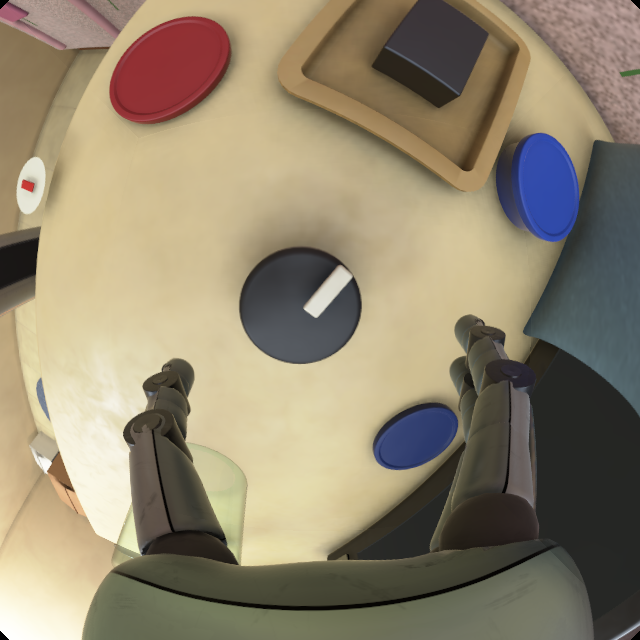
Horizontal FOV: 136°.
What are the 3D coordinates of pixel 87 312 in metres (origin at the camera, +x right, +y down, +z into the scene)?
(-0.210, -0.007, 0.179)

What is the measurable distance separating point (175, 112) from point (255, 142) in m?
0.064

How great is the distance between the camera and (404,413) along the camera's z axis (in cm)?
24.3

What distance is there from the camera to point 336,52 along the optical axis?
124mm

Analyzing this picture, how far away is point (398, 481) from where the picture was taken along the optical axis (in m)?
0.302

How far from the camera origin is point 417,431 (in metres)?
0.252

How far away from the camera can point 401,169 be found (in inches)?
6.55

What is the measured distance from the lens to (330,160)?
0.528 ft

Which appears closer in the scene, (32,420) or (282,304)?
(282,304)

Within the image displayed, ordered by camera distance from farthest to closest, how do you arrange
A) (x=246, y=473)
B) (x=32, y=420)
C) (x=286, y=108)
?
1. (x=32, y=420)
2. (x=246, y=473)
3. (x=286, y=108)

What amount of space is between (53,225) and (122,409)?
197 mm

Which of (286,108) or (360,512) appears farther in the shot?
(360,512)

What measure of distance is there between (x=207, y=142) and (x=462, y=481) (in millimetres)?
215

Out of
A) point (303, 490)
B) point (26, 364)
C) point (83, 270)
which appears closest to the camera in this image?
point (83, 270)

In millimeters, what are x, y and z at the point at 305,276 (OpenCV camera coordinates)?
(-8, -23, 140)

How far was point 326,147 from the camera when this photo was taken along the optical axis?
0.515 feet

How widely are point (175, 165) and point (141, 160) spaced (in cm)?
3.1

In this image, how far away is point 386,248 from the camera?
188 millimetres

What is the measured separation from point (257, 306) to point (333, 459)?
209 mm

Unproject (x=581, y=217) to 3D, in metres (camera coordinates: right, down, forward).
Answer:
(0.283, -0.111, 0.176)

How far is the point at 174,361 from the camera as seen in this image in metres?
0.120

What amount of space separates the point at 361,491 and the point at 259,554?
1.003 ft

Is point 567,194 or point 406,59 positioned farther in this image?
point 567,194
